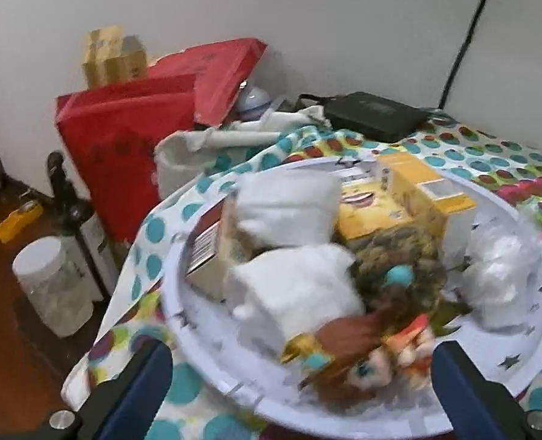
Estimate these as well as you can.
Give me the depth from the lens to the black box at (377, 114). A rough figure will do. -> 43 centimetres
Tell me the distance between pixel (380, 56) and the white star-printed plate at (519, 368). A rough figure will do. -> 45 centimetres
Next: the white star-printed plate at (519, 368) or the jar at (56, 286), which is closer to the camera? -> the white star-printed plate
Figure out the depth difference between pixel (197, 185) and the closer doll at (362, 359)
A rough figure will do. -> 22 centimetres
